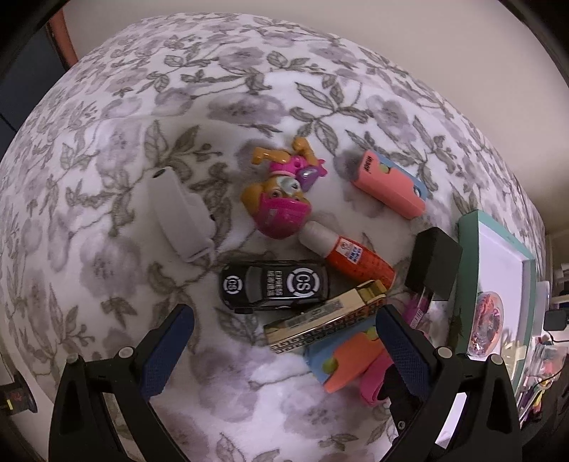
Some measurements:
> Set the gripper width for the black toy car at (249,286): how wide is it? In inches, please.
Best guess: 1.2 inches.
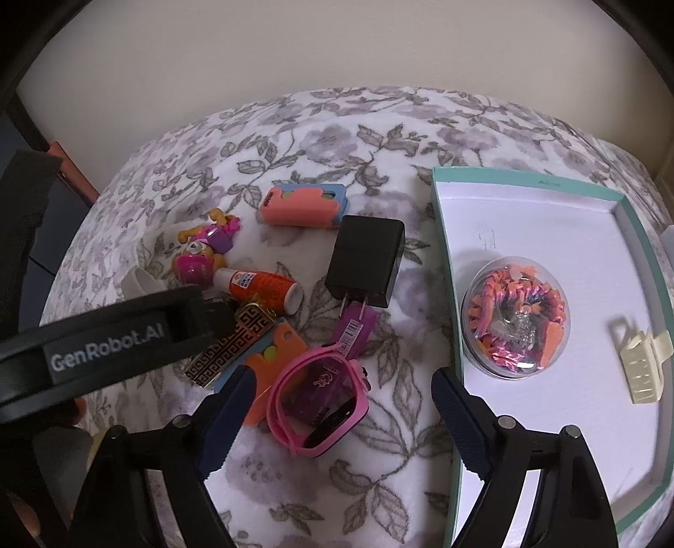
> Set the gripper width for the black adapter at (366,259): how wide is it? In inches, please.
Best guess: 1.6 inches.
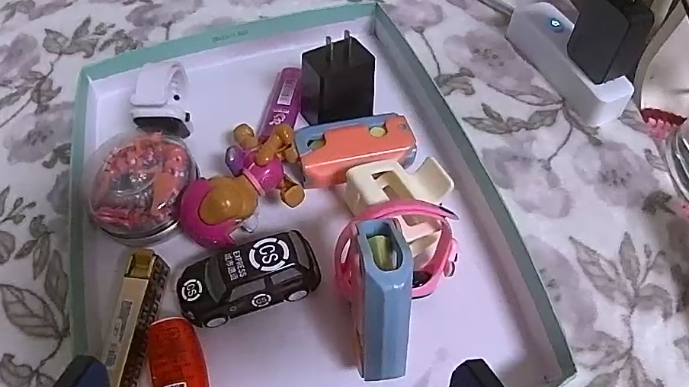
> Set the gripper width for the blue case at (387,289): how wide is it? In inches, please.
Best guess: 0.7 inches.
